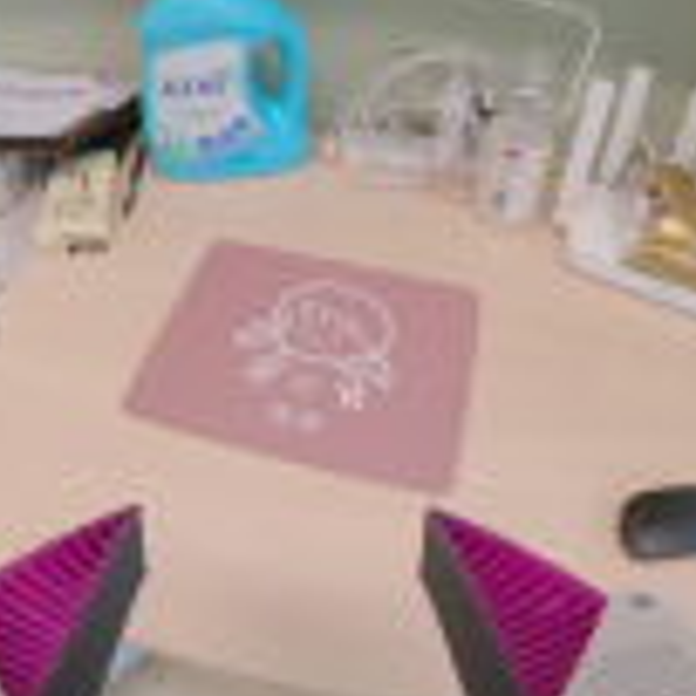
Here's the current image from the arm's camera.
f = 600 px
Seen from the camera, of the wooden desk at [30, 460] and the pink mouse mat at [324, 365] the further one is the pink mouse mat.
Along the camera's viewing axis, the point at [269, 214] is 60.3cm out.
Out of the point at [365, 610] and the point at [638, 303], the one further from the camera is the point at [638, 303].
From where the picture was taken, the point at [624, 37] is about 54.1cm away.
